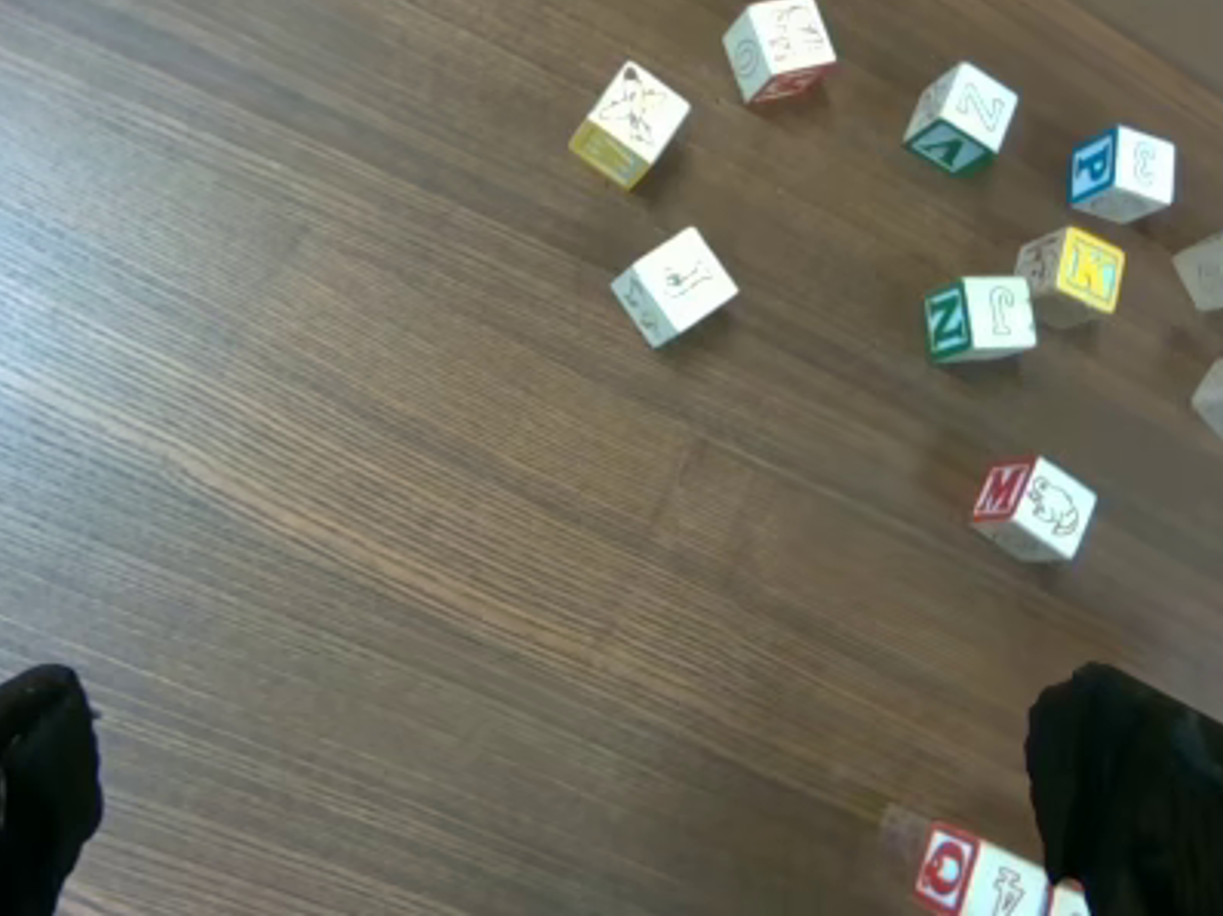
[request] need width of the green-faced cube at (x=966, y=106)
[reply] Looks like 3.6 cm.
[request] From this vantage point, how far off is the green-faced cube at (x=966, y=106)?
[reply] Maybe 40.9 cm.
